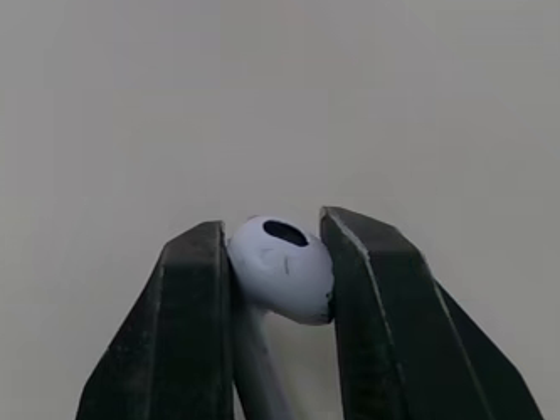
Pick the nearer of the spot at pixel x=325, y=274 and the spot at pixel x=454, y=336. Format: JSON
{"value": "spot at pixel x=454, y=336"}
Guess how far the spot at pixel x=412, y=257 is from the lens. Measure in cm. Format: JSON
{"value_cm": 7.9}
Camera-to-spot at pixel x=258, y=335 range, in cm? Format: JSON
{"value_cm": 9.1}
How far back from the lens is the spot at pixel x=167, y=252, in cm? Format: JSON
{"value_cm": 8.1}
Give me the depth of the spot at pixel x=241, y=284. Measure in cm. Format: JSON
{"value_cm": 9.0}
